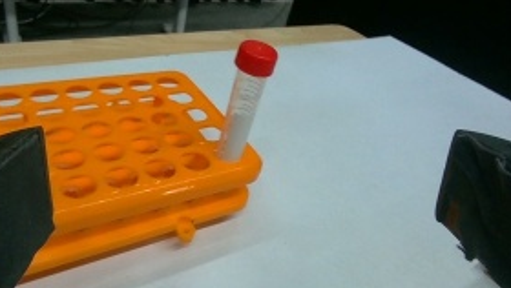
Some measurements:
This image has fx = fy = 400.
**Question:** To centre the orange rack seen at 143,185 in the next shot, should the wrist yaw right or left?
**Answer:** left

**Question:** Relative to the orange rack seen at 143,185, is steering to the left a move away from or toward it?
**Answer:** toward

